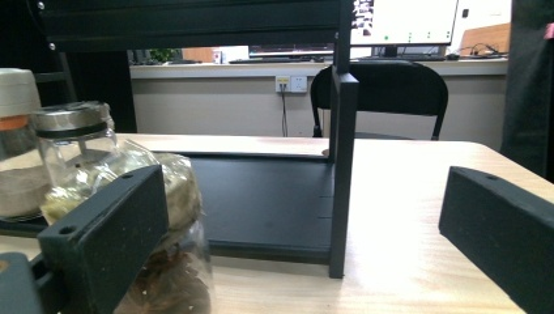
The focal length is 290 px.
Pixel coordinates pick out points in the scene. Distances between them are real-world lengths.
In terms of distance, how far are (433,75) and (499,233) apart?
38.35 inches

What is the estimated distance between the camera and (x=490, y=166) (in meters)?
0.456

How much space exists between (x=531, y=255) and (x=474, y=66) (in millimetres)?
1737

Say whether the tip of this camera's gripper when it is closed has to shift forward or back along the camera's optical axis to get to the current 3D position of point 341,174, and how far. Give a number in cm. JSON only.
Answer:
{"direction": "forward", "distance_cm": 10.4}

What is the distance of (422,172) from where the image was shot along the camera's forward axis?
1.481 feet

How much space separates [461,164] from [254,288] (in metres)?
0.413

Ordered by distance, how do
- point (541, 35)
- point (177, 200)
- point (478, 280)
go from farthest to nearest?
point (541, 35)
point (478, 280)
point (177, 200)

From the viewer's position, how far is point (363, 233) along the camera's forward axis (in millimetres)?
308

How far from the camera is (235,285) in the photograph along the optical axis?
244 millimetres

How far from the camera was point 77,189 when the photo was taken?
0.386 feet

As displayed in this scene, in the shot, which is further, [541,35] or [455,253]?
[541,35]

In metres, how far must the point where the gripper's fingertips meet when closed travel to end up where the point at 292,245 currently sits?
0.162

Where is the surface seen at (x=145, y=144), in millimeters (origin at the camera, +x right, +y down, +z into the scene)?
(-273, -29, 597)

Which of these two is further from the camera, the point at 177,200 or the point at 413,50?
the point at 413,50

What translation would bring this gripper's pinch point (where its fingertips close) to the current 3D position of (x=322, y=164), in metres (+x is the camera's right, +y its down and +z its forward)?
(0.065, 0.003, 0.345)

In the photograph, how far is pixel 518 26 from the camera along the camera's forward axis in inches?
45.64

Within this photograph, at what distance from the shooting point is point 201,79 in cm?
171.6

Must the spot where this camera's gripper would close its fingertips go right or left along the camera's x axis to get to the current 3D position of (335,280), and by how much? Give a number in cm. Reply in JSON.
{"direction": "right", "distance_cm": 4.3}

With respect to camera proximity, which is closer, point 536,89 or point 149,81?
point 536,89

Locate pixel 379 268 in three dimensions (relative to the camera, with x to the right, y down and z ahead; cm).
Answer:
(9.4, 10.0, 25.7)

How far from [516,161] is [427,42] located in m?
0.836

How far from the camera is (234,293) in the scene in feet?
0.773

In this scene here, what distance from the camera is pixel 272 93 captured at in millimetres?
1674

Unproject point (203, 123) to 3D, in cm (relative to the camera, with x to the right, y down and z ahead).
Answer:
(-45.9, -21.9, 180.3)

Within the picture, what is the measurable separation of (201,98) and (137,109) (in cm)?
45.0

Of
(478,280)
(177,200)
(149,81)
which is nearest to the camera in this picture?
(177,200)

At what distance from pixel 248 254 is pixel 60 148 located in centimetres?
20.1
